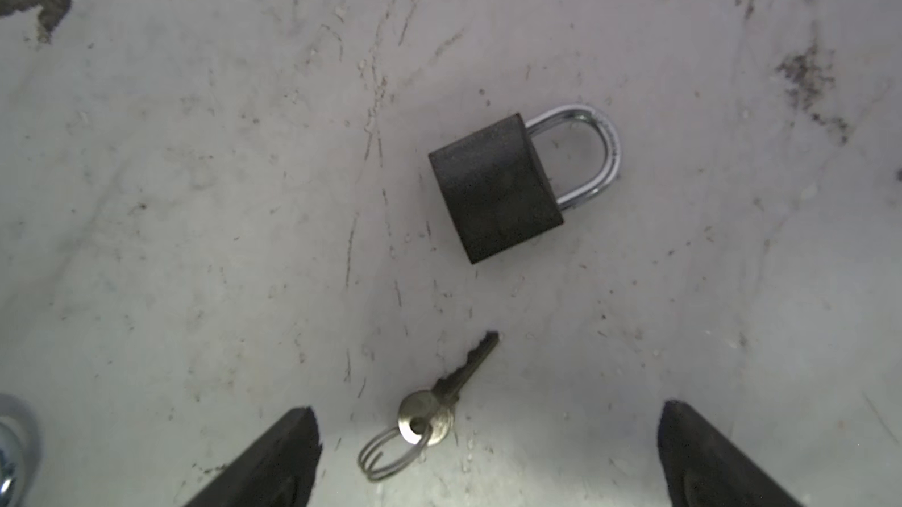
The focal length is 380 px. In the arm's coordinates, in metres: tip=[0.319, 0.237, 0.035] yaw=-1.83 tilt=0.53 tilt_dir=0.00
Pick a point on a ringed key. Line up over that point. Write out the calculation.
Ringed key: at (447, 394)
Where the gripper would land: (490, 389)
Gap right in the picture ≈ -0.012 m
Gap up in the picture ≈ -0.002 m
Picture right, in the arm's axes = (cos(yaw), sin(yaw)) = (cos(-1.83), sin(-1.83)) = (-0.256, -0.967)
Picture up, in the arm's axes = (-sin(yaw), cos(yaw)) = (0.967, -0.256)
Move = gap right × picture right + gap up × picture up = -0.012 × (-0.256, -0.967) + (-0.002) × (0.967, -0.256) = (0.001, 0.012) m
Goal = tip + move = (0.319, 0.237) + (0.001, 0.012) = (0.320, 0.249) m
Distance to move = √(0.001² + 0.012²) = 0.012 m
Lined up already (within 0.02 m)? 0.012 < 0.02, so yes
